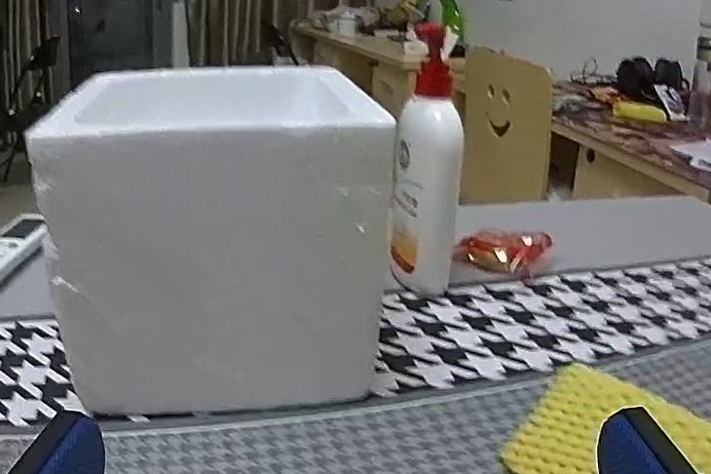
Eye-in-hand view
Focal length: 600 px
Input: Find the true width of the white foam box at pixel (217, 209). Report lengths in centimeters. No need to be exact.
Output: 16 cm
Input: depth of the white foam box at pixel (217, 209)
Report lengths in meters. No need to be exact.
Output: 0.26 m
